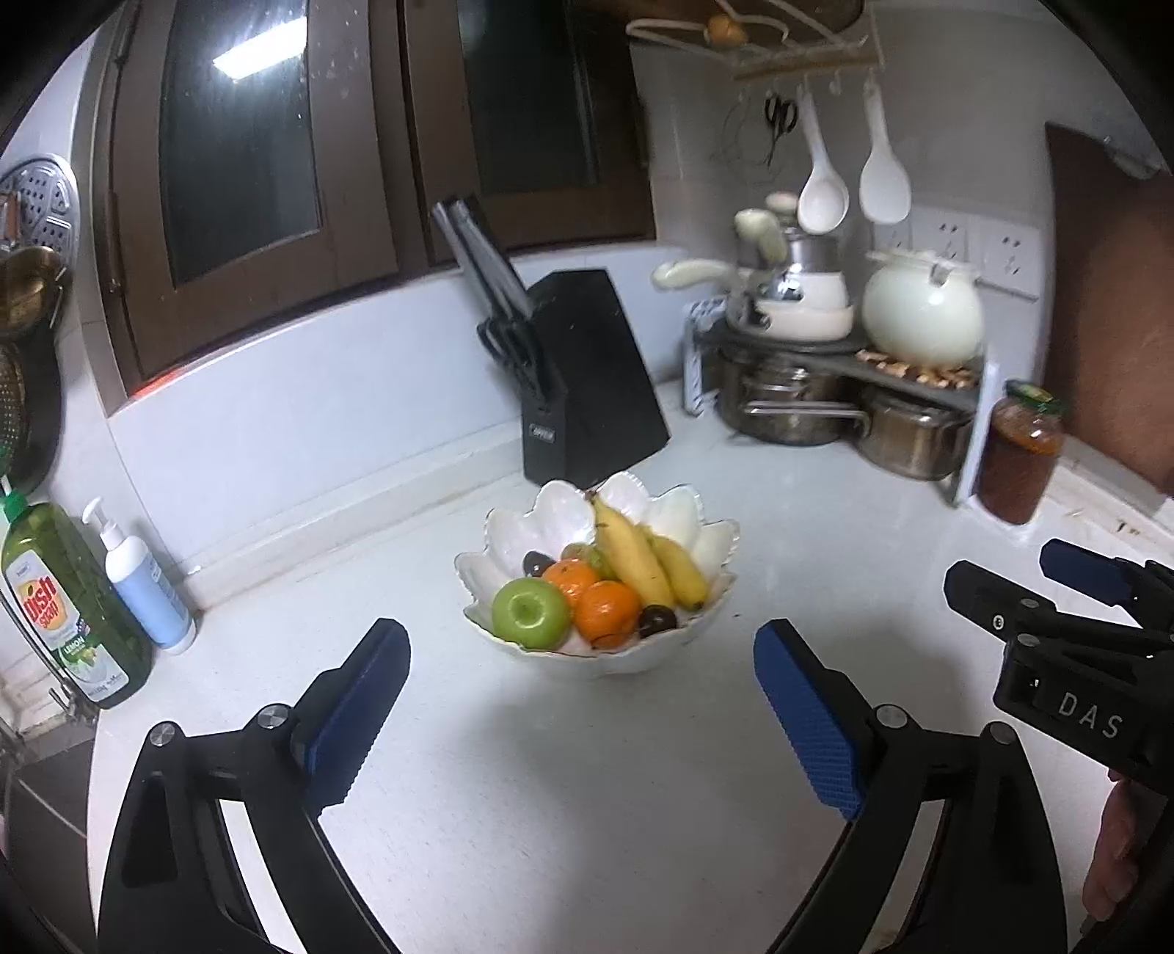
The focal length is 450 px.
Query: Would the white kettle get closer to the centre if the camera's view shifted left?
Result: No.
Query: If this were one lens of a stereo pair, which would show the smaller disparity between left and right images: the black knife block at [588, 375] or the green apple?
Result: The black knife block.
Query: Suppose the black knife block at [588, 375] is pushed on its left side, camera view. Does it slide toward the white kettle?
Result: Yes.
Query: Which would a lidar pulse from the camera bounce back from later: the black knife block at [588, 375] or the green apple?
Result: The black knife block.
